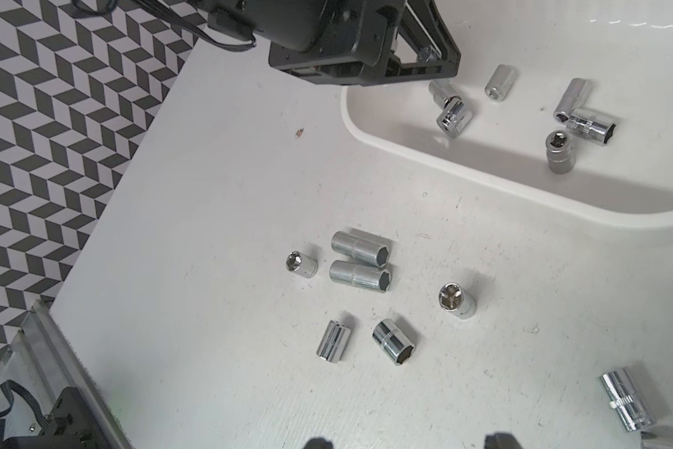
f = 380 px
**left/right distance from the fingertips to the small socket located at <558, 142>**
106 millimetres to the right

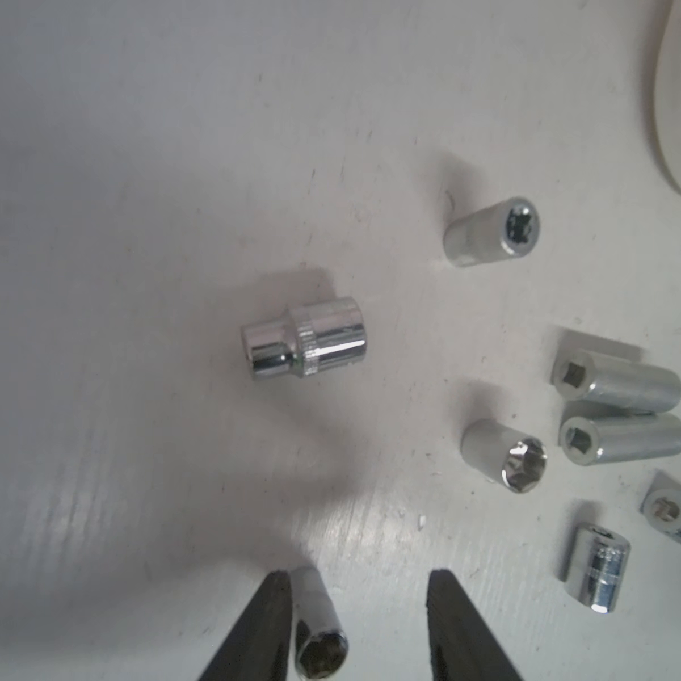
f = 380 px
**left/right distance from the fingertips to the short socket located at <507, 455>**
52 millimetres to the right

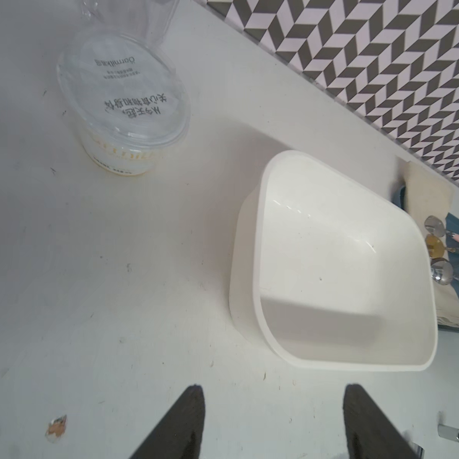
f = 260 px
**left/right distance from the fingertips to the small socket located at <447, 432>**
274 millimetres to the right

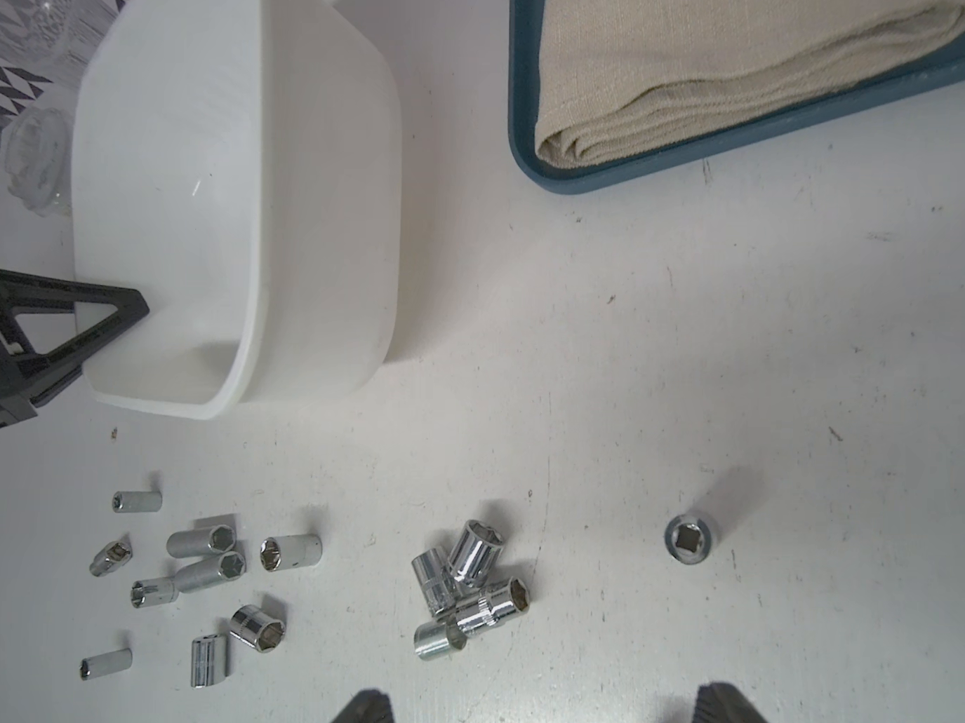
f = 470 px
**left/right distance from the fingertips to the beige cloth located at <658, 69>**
49 millimetres to the right

